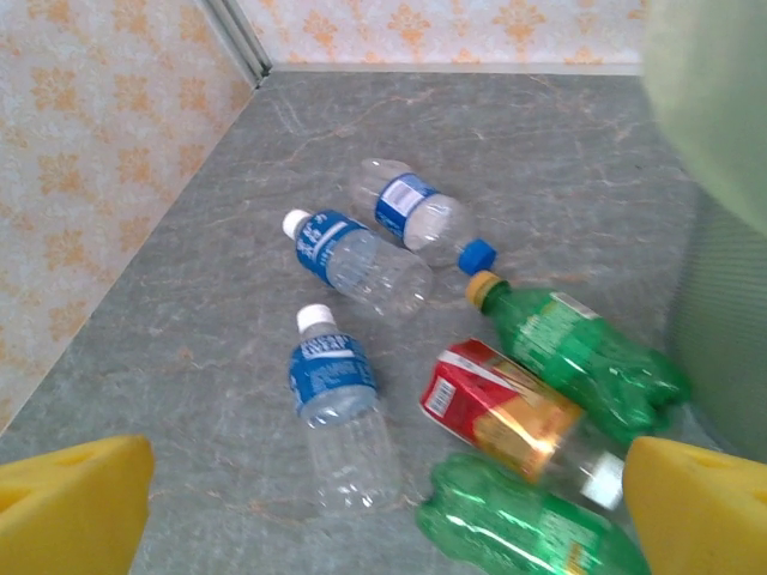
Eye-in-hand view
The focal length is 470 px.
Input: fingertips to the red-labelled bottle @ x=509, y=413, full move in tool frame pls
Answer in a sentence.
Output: Move 2.9 inches to the right, 4.9 inches down and 6.1 inches forward.
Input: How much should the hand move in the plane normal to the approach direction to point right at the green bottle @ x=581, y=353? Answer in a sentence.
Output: The sideways and vertical offset from the gripper's axis to the green bottle @ x=581, y=353 is 4.8 inches to the right and 3.8 inches down.
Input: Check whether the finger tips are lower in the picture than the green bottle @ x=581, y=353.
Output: Yes.
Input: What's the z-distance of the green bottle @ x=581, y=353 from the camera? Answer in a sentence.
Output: Its depth is about 11.6 inches.
